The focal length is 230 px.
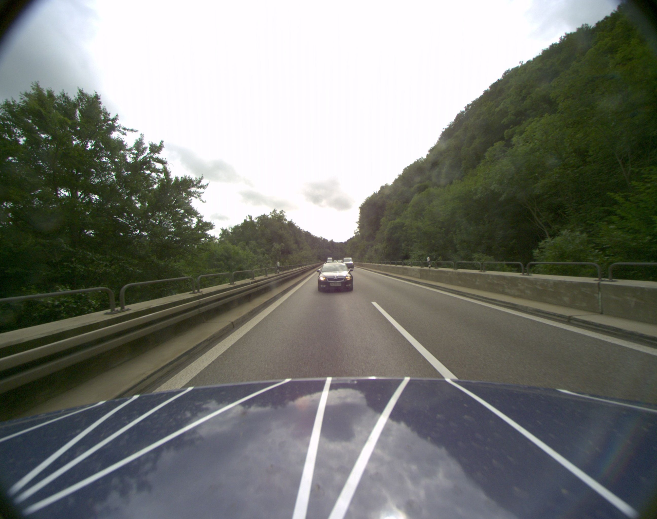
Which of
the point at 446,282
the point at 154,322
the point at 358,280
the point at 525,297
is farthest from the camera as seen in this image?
the point at 358,280

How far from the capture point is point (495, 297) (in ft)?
26.8

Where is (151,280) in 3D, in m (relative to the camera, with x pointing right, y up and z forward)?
(-8.42, -0.87, 10.92)

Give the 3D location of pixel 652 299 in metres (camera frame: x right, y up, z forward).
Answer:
(5.80, -0.67, 4.15)

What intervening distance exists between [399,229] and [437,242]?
80.0ft

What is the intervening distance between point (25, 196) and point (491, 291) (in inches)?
598

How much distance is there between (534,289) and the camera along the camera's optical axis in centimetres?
658

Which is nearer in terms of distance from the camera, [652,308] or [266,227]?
[652,308]

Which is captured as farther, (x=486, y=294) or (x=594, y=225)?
(x=594, y=225)

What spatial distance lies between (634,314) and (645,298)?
0.38m

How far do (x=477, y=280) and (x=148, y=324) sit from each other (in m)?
10.3

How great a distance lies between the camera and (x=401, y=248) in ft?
153

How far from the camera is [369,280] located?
17927mm

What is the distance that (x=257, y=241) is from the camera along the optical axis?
5628 centimetres

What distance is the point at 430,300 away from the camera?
8.96 m

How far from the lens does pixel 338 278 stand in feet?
41.2

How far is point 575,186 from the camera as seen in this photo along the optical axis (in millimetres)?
12592

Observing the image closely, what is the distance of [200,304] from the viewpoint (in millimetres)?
5413

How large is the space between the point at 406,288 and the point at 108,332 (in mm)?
12423

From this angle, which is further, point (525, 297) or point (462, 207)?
point (462, 207)

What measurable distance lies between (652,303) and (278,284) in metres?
12.4

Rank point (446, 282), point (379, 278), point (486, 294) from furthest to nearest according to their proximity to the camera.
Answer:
point (379, 278) → point (446, 282) → point (486, 294)

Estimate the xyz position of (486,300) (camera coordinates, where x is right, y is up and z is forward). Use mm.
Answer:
(5324, -1309, 7867)
